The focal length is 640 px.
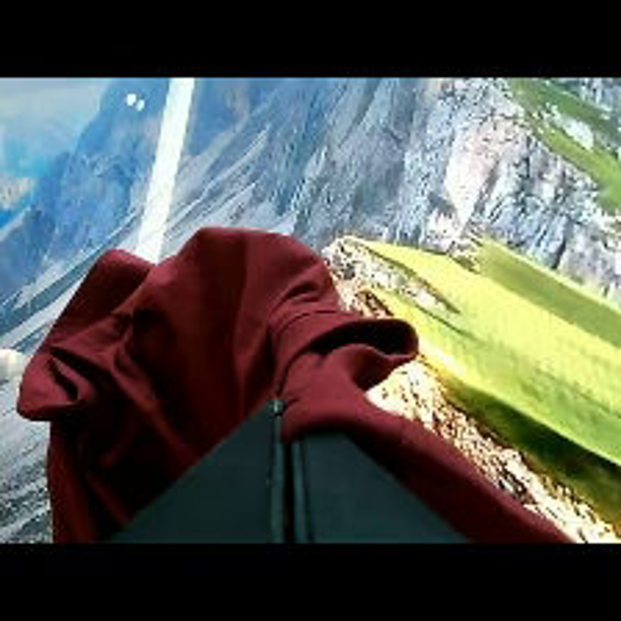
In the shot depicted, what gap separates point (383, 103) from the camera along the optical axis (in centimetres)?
38.8

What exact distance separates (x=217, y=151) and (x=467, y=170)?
0.19 meters

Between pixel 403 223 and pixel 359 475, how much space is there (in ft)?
0.90

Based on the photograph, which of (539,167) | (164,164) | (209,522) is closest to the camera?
(209,522)

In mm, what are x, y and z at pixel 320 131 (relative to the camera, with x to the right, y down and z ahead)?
(32, -138, 412)

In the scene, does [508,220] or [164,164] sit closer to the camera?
[508,220]

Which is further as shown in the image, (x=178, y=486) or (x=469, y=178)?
(x=469, y=178)

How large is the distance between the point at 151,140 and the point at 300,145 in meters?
0.15

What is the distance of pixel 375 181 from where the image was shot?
1.255 ft

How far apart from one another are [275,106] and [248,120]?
2.4 cm

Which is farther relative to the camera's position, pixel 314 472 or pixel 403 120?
pixel 403 120

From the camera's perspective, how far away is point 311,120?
416 mm

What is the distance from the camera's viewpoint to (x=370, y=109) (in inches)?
15.47

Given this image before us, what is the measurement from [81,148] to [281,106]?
0.21 metres

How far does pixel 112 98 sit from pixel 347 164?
0.822 feet

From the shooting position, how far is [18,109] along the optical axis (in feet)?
2.00

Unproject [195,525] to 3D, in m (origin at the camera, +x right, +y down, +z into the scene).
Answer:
(-0.012, 0.029, 0.100)

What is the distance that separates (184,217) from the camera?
466 mm

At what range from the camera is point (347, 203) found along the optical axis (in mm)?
390

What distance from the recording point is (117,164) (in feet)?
1.71

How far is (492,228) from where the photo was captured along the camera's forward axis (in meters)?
0.34

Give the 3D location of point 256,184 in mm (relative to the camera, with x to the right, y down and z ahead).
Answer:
(-10, -109, 433)

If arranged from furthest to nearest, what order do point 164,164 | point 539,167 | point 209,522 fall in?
point 164,164 > point 539,167 > point 209,522
